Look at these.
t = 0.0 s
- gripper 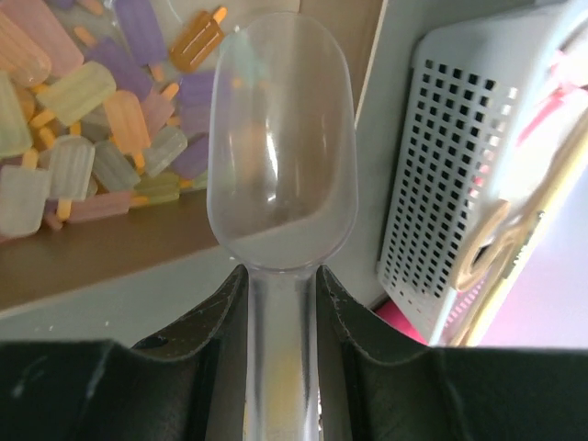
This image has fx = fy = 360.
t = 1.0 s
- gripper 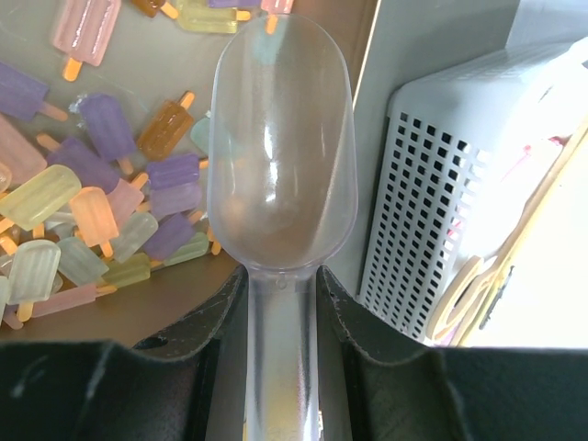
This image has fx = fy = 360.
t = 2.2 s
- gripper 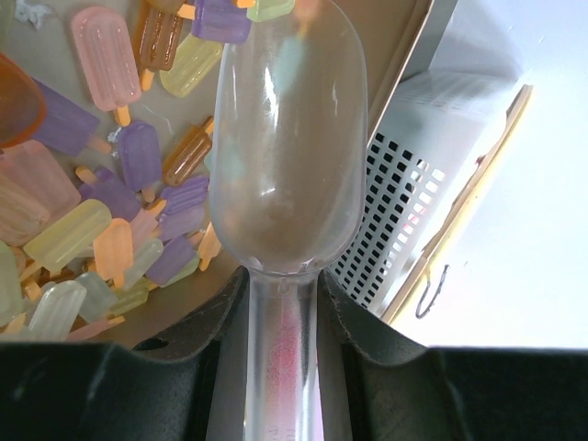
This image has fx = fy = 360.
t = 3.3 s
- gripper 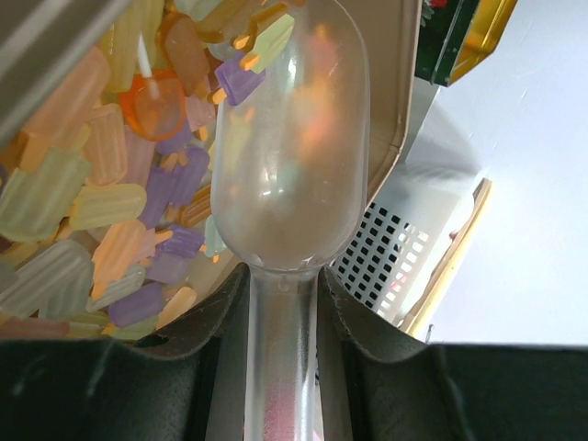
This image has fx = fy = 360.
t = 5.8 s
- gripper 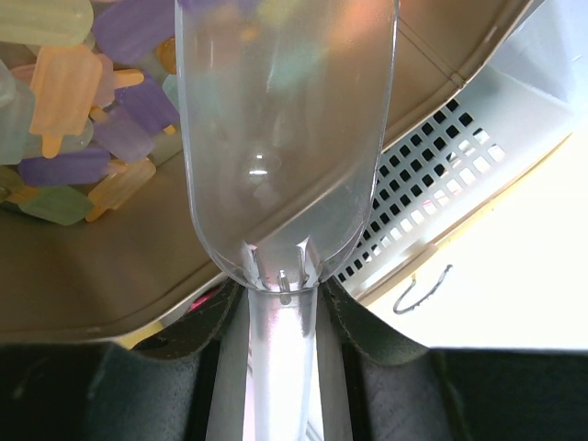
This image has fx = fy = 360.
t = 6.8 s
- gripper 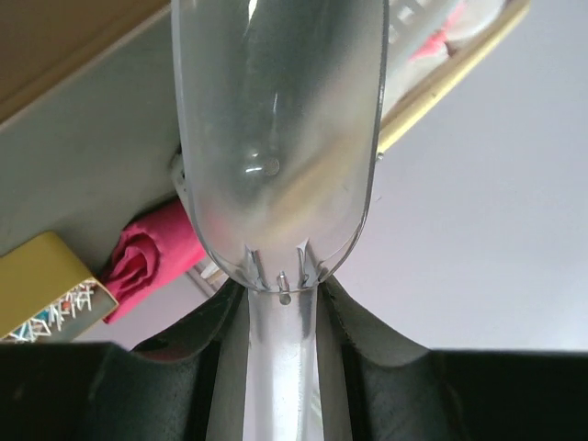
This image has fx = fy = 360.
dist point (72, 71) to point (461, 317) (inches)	20
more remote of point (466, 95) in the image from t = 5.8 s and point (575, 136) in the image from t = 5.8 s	point (575, 136) in the image from t = 5.8 s
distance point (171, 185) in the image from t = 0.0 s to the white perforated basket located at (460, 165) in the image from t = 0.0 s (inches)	8
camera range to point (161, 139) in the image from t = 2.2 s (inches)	5
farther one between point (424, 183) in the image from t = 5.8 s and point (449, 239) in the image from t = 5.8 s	point (449, 239) in the image from t = 5.8 s
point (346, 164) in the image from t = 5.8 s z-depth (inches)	6
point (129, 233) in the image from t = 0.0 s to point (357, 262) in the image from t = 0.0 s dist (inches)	11
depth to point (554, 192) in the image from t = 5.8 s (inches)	16
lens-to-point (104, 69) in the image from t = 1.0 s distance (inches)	5
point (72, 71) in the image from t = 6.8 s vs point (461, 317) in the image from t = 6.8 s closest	point (72, 71) in the image from t = 6.8 s
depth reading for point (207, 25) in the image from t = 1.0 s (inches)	6
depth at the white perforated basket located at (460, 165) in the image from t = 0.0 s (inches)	10
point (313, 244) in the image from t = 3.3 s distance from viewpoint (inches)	5
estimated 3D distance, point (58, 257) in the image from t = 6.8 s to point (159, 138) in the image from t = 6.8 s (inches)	5
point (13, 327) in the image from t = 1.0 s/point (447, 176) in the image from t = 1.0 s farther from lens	point (447, 176) in the image from t = 1.0 s
